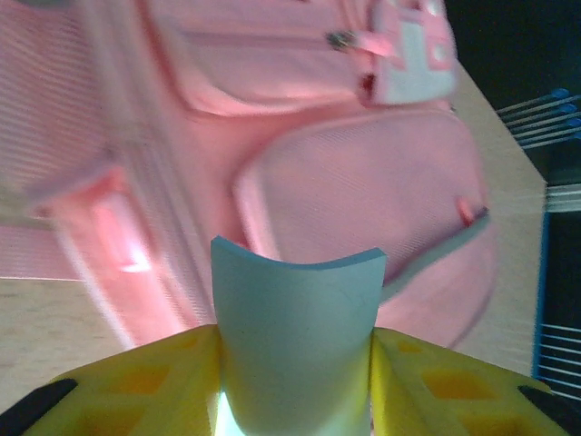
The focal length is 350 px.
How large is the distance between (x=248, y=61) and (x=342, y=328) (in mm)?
124

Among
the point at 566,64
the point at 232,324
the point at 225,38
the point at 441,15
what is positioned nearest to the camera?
the point at 232,324

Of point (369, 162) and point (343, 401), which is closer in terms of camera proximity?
point (343, 401)

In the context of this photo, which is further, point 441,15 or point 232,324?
point 441,15

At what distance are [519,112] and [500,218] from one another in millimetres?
171

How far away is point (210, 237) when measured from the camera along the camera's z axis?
0.146 meters

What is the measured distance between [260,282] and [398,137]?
18.1cm

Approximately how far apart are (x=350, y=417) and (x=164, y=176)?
0.105m

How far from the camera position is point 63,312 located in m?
0.187

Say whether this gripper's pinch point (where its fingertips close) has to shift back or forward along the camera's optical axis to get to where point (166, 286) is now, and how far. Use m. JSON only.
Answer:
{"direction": "forward", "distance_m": 0.051}

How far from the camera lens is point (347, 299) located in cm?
7.7

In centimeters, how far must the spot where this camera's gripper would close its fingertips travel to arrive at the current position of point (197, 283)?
6.5

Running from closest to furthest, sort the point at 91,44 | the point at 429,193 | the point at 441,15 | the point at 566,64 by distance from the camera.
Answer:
1. the point at 91,44
2. the point at 429,193
3. the point at 441,15
4. the point at 566,64

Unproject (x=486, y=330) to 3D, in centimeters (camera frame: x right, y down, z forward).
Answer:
(27.6, 15.9, 49.4)

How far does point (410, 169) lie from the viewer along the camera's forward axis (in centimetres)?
22.9

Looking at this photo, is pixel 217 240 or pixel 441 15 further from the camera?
pixel 441 15

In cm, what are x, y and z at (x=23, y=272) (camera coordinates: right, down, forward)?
(-13.6, 2.8, 17.8)

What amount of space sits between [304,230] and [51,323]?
5.63 inches

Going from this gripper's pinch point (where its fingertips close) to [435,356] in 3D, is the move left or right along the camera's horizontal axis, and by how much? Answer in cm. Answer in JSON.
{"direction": "right", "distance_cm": 2.9}

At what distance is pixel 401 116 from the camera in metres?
0.233

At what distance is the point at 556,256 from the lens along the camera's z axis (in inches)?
26.86

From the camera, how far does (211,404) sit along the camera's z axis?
0.265 ft

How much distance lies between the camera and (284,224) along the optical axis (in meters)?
0.157

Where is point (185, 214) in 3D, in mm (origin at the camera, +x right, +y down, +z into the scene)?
(-42, -1, 142)

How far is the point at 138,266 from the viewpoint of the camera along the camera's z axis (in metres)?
0.147

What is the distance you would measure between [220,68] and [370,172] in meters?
0.100

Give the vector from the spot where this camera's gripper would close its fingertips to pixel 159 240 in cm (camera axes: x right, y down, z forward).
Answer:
(-5.3, -2.5, 4.6)
